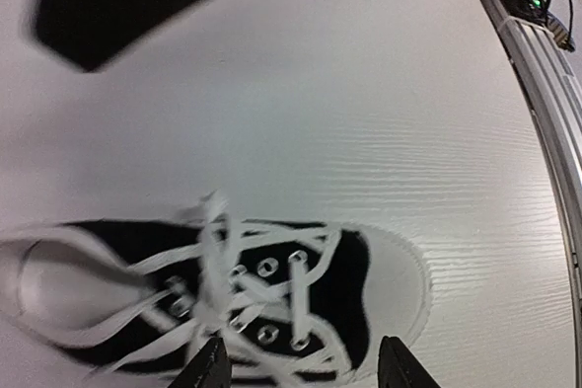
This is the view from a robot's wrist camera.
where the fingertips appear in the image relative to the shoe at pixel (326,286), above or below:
below
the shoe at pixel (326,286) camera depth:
16.2 cm
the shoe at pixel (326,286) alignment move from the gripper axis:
right by 1.0 cm and down by 2.9 cm
